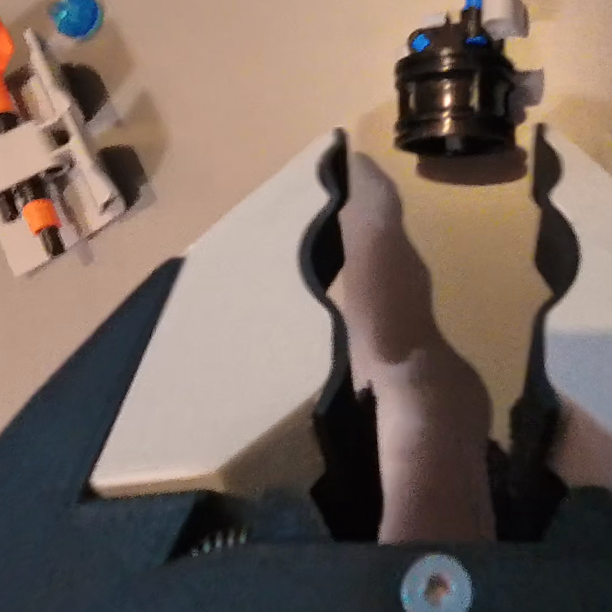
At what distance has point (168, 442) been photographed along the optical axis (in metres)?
0.075

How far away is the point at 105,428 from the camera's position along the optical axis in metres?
0.078

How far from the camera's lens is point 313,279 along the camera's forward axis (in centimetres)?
9.5

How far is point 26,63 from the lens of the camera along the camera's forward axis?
20.1cm

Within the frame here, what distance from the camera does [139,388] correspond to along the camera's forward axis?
81 mm

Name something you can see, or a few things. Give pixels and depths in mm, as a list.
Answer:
- black ribbed wheel hub [450,100]: 118 mm

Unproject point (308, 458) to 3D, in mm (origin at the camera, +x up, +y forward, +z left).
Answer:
(-18, 78, -2)

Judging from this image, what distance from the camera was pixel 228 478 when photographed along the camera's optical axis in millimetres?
71

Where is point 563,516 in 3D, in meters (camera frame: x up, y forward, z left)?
(-0.021, 0.059, -0.027)

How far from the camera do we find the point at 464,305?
0.151 metres

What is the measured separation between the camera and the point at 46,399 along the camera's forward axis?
3.26 inches
